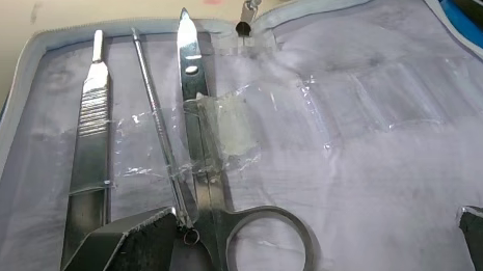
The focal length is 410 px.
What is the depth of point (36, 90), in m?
0.149
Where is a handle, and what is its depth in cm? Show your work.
Location: (232, 222)
Opposite edges: (220, 263), (314, 251)
Apparent size = √((314 - 220)² + (263 - 251)²) = 95 px
Physical size ≈ 2.3 cm
Depth = focal length × physical size / apparent size = 410 × 2.3 / 95 = 9.9 cm
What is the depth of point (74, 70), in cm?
15.5
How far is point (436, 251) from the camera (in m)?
0.100
